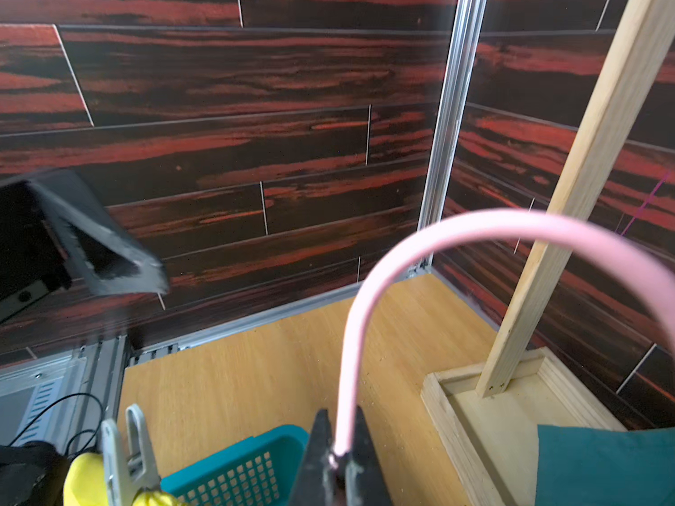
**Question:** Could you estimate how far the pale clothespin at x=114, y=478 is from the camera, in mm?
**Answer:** 200 mm.

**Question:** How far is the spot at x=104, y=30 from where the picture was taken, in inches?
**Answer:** 15.3 in.

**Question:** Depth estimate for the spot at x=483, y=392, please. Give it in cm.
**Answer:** 49.9 cm.

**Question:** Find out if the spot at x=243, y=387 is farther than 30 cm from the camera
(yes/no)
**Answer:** Yes.

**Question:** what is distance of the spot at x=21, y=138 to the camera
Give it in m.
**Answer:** 0.404 m.

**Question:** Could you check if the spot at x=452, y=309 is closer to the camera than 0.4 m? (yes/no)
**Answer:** No.

